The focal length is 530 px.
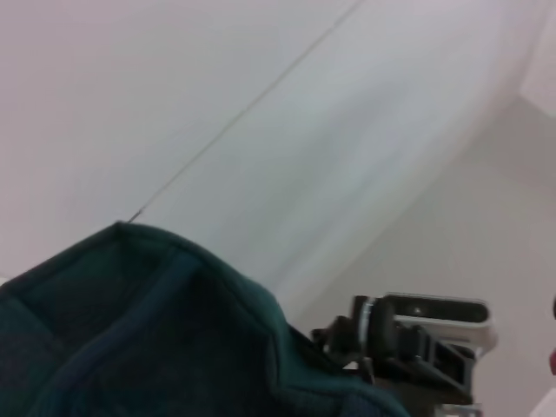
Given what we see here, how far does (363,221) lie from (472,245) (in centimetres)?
45.9

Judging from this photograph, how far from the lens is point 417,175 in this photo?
60.65 inches

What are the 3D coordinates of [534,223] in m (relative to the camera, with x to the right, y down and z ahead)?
(0.828, 0.040, 1.690)

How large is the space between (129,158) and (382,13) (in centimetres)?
43.2

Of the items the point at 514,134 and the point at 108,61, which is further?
the point at 514,134

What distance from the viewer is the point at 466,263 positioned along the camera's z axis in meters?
1.677

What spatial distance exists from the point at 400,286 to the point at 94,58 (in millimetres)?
1381

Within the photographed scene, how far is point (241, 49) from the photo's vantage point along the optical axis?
597 mm

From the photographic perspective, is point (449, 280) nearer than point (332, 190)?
No

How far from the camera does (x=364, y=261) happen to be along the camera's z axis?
5.581 feet

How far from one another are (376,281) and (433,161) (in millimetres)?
414

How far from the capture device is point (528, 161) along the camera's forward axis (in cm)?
174.7

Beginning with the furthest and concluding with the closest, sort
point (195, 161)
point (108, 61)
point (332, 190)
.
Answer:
point (332, 190) → point (195, 161) → point (108, 61)

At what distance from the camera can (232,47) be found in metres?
0.582

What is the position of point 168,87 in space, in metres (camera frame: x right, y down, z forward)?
(-0.108, -0.129, 0.552)

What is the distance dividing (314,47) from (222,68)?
0.164 metres

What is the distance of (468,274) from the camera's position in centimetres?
166.6

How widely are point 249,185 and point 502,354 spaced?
115.8 centimetres

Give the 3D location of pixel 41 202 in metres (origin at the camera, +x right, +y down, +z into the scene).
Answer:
(-0.231, -0.008, 0.533)

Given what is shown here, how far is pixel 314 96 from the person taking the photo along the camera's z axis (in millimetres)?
783

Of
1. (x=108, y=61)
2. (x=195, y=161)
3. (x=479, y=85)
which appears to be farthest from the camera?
(x=479, y=85)

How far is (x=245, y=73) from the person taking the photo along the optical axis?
2.067 feet
